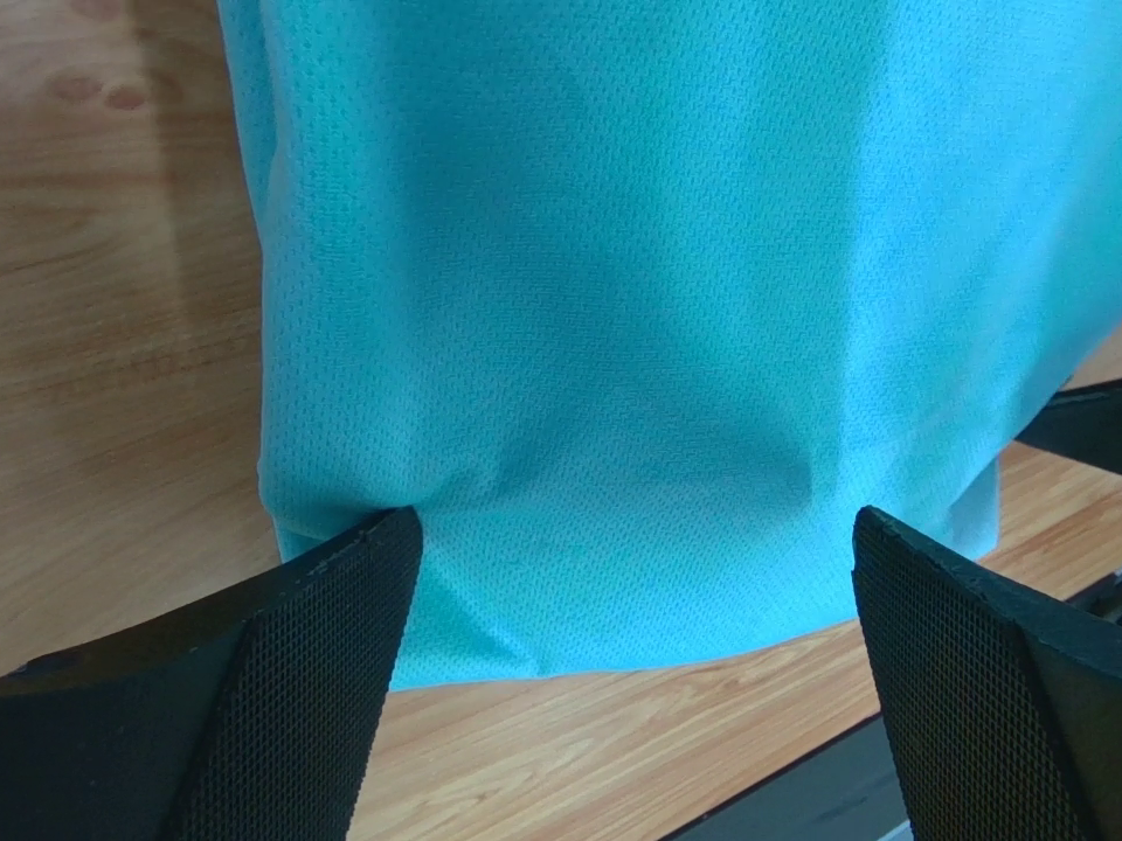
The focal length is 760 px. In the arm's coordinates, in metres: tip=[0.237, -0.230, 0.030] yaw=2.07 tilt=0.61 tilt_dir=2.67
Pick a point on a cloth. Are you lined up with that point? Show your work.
Cloth: pixel (711, 252)
Spot straight below the gripper: (617, 509)
Gap right in the image ~ 0.021 m
Gap up in the image ~ 0.050 m
Image right, in the arm's axes = (cos(yaw), sin(yaw)) = (cos(2.07), sin(2.07)) = (-0.479, 0.878)
Image up, in the arm's axes = (-sin(yaw), cos(yaw)) = (-0.878, -0.479)
Move = gap right * image right + gap up * image up = 0.021 * (-0.479, 0.878) + 0.050 * (-0.878, -0.479) = (-0.054, -0.006) m
Target = tip + move = (0.237, -0.230) + (-0.054, -0.006) = (0.183, -0.236) m
Length of the move = sqrt((-0.054)**2 + (-0.006)**2) = 0.054 m
Lined up (within 0.02 m)? 0.054 >= 0.02, so no
